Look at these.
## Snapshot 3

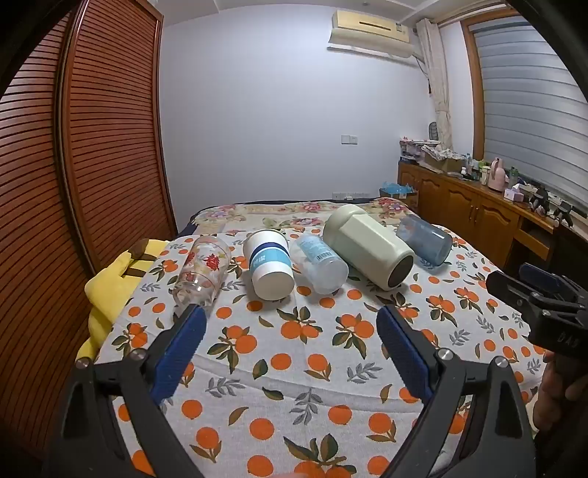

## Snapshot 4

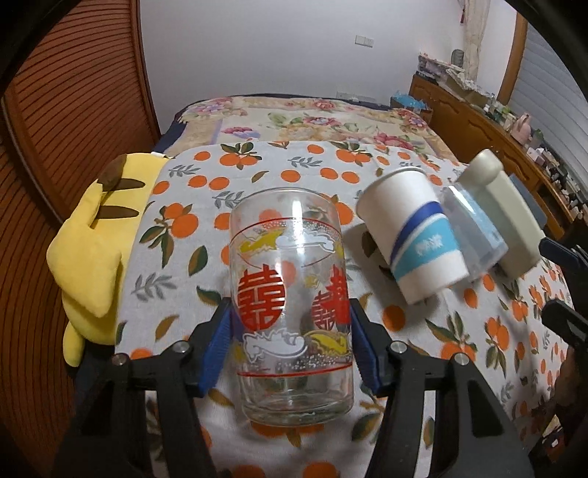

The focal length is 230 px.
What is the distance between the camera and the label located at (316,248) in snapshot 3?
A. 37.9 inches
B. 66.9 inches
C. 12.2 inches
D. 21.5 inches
C.
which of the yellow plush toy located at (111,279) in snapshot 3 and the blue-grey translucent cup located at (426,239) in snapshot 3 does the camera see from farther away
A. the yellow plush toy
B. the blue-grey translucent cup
A.
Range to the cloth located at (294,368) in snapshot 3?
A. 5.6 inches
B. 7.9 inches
B.
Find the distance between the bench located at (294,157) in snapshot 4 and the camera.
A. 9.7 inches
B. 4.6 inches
A.
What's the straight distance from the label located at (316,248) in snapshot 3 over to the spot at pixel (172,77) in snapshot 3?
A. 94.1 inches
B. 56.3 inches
A.
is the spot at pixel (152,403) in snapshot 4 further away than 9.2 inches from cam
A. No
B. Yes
A.
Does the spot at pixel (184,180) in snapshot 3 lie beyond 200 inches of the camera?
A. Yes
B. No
B.
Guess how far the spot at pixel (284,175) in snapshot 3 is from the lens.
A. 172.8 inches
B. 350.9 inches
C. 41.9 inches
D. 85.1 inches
D.
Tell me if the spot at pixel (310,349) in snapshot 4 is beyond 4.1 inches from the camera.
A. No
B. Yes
A.
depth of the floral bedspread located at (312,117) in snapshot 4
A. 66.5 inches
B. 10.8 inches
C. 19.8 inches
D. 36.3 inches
D.
